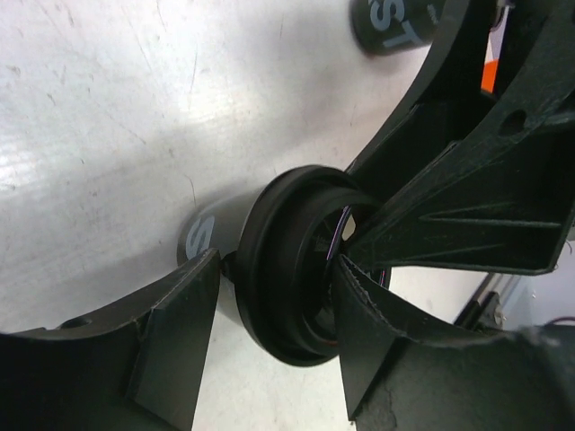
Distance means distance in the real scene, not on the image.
**Give an estimate of the distance between point (238,417) and point (252,39).**
Roughly 26.3cm in a straight line.

**Next: point (516,69) or point (238,417), which is closer to the camera?**
point (516,69)

**Give me the difference in range between point (252,39) and point (443,72), the first being farther.**
Just about 9.4cm.

**is point (100,162) more distant from the lens than point (499,181)
True or false?**
true

**Would you say point (133,189) sits under 40cm away from the camera? True or false?**
true

